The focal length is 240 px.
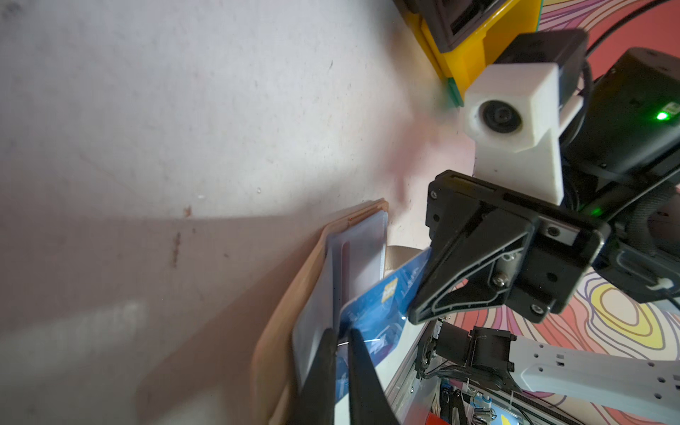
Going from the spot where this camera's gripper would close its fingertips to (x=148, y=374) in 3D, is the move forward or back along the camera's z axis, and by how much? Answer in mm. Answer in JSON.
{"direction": "back", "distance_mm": 23}

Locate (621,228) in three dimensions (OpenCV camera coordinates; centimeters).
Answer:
(20.0, 1.3, 17.0)

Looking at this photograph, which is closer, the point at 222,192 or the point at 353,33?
the point at 222,192

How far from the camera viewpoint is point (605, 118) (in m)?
0.15

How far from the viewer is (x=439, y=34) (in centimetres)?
15.0

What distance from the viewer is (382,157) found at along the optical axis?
0.17 m

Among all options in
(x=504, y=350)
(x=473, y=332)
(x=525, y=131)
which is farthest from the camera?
(x=473, y=332)

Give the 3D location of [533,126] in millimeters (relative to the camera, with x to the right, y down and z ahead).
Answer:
(85, -34, 106)

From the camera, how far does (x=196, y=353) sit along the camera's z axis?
0.270 feet

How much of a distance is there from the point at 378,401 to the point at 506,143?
12.5 cm

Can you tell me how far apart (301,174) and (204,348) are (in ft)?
0.23

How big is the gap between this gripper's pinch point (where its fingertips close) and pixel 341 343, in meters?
0.004

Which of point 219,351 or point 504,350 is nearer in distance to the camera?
point 219,351

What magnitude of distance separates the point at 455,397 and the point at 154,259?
39.89 inches

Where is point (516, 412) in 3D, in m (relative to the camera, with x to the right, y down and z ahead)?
(0.482, 0.527, 0.658)

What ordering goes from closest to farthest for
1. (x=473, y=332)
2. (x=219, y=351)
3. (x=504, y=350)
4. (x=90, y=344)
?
(x=90, y=344) < (x=219, y=351) < (x=504, y=350) < (x=473, y=332)

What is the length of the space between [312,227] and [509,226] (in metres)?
0.11

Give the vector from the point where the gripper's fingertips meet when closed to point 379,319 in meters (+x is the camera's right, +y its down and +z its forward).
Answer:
(0.018, -0.003, 0.017)

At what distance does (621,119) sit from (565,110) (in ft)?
0.22

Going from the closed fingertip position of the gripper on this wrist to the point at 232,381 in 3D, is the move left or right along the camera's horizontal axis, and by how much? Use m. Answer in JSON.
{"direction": "left", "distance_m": 0.045}

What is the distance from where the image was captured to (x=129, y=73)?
0.05m

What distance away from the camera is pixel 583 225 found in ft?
0.43

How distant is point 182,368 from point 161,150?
0.07 metres

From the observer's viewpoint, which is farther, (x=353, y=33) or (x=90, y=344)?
(x=353, y=33)

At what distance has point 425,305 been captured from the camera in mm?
133

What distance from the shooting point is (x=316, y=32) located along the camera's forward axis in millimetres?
94

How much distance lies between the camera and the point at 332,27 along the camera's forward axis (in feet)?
0.33
